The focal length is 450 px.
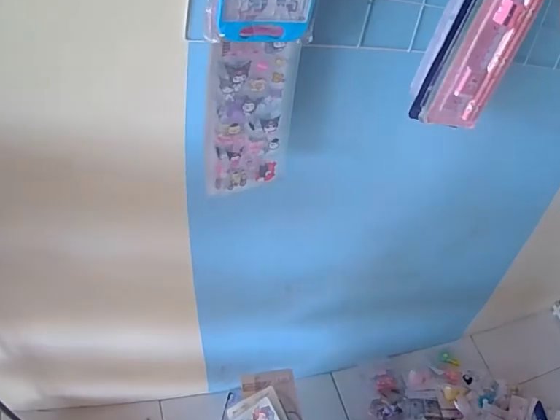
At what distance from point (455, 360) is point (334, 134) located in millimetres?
734

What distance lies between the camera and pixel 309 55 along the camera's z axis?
43.6 cm

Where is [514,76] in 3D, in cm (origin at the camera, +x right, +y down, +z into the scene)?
(29.8, -17.8, 50.8)

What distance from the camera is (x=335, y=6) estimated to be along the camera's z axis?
40.5 centimetres

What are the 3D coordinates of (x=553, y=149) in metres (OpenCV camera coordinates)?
(0.450, -0.104, 0.644)

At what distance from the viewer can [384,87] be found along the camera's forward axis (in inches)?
18.82

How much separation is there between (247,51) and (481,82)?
0.731 ft

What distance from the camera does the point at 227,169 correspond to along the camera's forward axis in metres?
0.399

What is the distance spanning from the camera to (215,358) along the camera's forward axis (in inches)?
32.22

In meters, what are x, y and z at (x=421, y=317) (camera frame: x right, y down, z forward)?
(0.298, 0.233, 0.910)

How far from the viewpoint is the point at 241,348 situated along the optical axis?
817mm

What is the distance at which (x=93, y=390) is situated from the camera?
2.642 ft

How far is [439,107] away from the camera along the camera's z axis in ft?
1.323

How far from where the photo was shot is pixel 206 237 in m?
0.596
